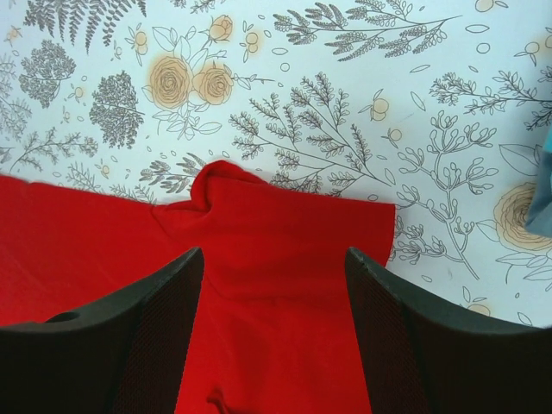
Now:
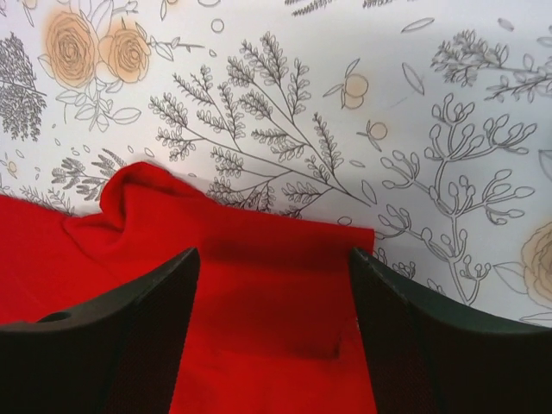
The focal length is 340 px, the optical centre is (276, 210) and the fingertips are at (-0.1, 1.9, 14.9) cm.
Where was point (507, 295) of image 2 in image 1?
[486, 243]
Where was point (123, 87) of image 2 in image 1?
[209, 108]
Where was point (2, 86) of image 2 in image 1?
[107, 108]
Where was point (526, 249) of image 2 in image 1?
[496, 210]
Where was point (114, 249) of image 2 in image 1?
[196, 226]
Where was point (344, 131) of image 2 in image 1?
[372, 135]
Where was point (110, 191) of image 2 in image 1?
[199, 182]
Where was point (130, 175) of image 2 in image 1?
[213, 170]
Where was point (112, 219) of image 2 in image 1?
[199, 202]
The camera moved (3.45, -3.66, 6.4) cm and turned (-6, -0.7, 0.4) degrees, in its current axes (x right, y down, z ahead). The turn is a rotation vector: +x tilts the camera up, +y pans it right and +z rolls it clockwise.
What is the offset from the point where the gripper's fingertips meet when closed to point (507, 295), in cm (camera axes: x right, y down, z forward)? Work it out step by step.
In image 1: (486, 243)
Lens distortion: small
Corrected for the turn = (486, 243) rotated by (6, 0.7, -0.4) degrees = (491, 206)
Disparity in y = 206 - 295 = -89 px
Pixels from centre = 206 - 210 = -4 px
Depth = (focal length × move down - pixels from centre × move ahead) / disparity = (340 × (-3.66) - (-4) × 6.4) / (-89) = (-1244.4 - (-25.6)) / (-89) = -1218.8 / (-89) = 13.7 cm
Right of the camera ≈ 9.5 cm
Down from the camera ≈ 3.4 cm
From the fingertips = (right, down, depth) - fingertips = (9.5, 3.4, 13.7) - (-0.1, 1.9, 14.9) = (9.6, 1.5, -1.2) cm
Between the fingers? no
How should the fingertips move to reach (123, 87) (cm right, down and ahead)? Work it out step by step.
In image 1: (209, 108)
Lens distortion: small
Corrected for the turn = (209, 108) rotated by (6, 0.7, -0.4) degrees = (210, 69)
Disparity in x = 210 - 123 = 87 px
Pixels from centre = 210 - 276 = -66 px
Depth = (focal length × move right - pixels from centre × move ahead) / disparity = (340 × 3.45 - (-66) × 6.4) / 87 = (1173 - (-422.4)) / 87 = 1595.4 / 87 = 18.3 cm
Right of the camera = (x - centre x) × depth / focal length = (123 - 276) × 18.3 / 340 = -8.2 cm
Down from the camera = (y - centre y) × depth / focal length = (87 - 210) × 18.3 / 340 = -6.6 cm
From the fingertips = (right, down, depth) - fingertips = (-8.2, -6.6, 18.3) - (-0.1, 1.9, 14.9) = (-8.1, -8.5, 3.4) cm
Between the fingers? no
